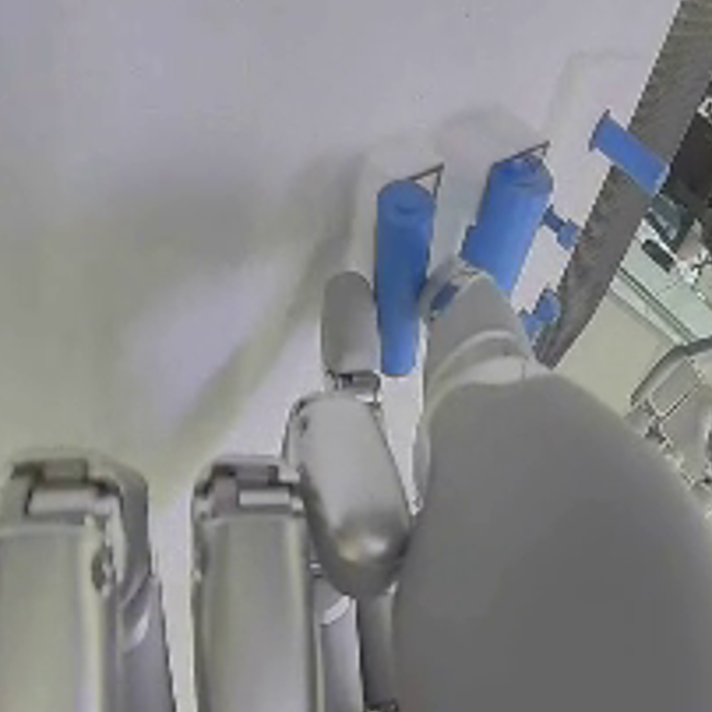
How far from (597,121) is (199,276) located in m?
0.225

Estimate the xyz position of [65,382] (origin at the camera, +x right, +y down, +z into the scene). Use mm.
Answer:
(-60, 3, 90)

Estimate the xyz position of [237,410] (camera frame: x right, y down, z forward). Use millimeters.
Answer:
(-35, 13, 140)

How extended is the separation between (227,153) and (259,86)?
0.041 ft

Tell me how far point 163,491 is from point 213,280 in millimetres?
55

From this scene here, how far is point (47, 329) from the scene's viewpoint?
3.23 inches

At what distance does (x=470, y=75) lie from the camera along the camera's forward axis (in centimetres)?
13.7

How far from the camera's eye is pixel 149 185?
0.085m

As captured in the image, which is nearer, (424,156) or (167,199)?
(167,199)

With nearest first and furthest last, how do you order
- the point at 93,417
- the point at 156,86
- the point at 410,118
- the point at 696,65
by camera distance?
the point at 156,86 < the point at 93,417 < the point at 410,118 < the point at 696,65

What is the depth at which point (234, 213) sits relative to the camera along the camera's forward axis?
103mm

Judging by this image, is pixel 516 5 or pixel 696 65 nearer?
pixel 516 5

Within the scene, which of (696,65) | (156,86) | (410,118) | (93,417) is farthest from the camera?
(696,65)

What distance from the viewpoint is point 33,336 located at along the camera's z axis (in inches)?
3.15

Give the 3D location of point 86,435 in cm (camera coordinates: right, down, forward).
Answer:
(-6.2, 1.3, 10.0)

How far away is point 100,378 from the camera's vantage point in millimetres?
97

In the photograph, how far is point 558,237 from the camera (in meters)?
0.234

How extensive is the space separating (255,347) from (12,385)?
0.064m

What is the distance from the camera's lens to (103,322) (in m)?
0.091

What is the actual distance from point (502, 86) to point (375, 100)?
0.205 ft

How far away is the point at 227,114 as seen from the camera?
0.293ft
